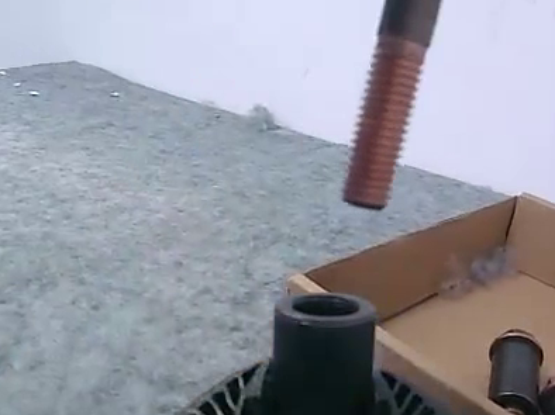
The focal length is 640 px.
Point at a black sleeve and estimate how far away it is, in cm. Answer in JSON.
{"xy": [323, 381], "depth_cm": 11.5}
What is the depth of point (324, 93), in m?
0.547
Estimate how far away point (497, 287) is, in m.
0.340
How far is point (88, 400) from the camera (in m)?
0.237
